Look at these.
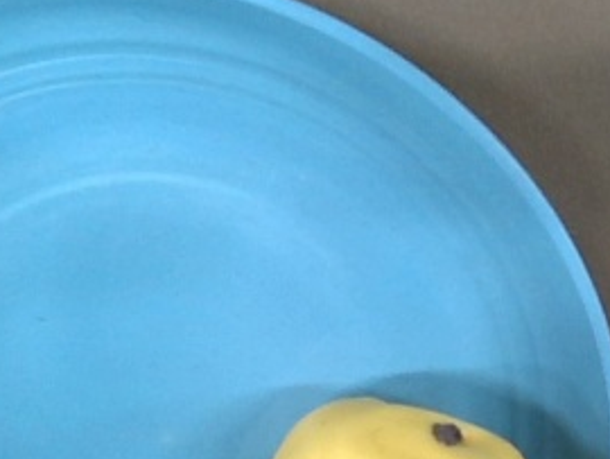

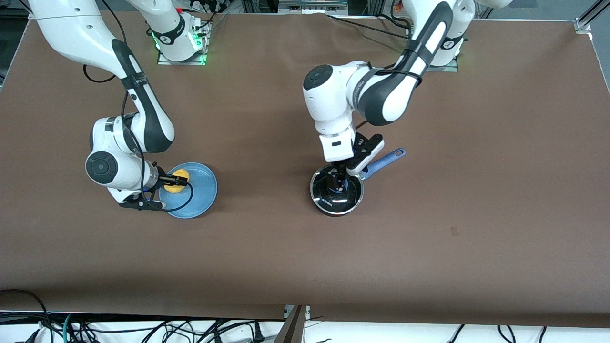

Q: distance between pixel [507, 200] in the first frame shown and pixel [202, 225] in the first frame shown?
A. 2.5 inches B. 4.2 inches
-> A.
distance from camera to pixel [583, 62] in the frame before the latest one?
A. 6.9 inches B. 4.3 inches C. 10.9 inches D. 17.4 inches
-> A.
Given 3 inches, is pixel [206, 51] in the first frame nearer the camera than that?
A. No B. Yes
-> A.
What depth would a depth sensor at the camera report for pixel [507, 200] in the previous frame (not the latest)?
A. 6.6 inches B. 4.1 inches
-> A.
